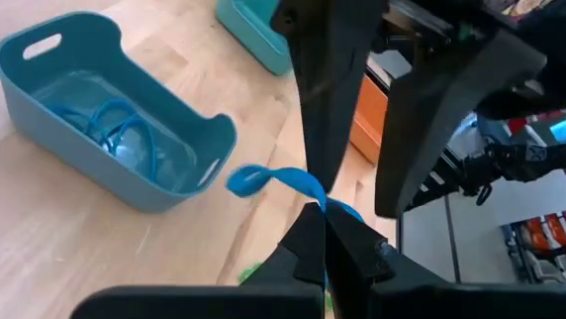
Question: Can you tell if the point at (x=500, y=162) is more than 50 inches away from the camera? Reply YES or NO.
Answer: NO

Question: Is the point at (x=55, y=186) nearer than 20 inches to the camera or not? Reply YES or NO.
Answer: YES

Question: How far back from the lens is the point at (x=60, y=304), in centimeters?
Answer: 20.0

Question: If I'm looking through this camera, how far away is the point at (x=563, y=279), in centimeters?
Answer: 281.7

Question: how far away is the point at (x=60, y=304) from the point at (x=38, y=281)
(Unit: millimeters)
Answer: 20

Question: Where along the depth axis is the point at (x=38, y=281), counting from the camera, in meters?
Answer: 0.199

